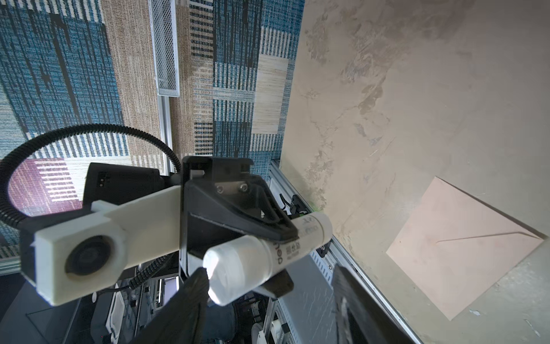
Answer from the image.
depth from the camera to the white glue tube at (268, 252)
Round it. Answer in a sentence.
The camera is separated from the white glue tube at (268, 252) by 10 cm.
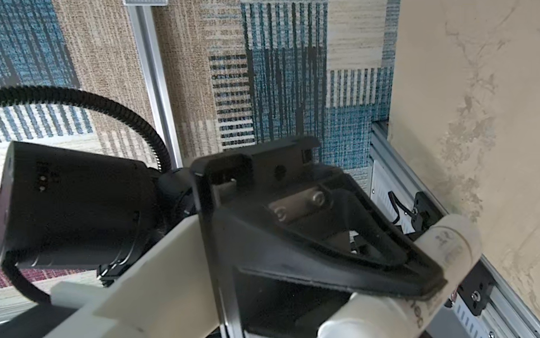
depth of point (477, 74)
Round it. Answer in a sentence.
The camera is separated from point (477, 74) by 41 cm.
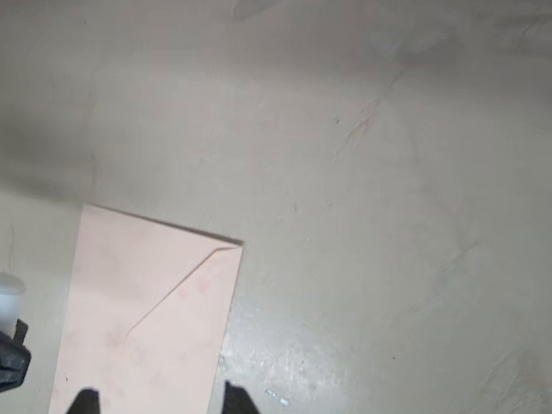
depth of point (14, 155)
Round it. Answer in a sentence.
The camera is separated from point (14, 155) by 25 cm.
